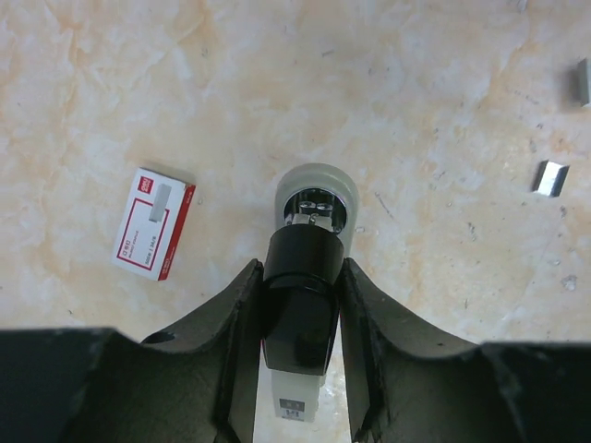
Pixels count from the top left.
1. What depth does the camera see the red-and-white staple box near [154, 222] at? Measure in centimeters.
23.6
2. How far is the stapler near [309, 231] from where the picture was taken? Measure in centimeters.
12.3
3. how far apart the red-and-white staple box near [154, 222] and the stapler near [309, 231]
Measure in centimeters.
15.1
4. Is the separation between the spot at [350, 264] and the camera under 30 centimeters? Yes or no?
Yes.
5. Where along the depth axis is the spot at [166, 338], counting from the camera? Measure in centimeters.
7.1
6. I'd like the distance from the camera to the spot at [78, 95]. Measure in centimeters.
25.5
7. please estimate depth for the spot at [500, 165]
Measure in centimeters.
21.9
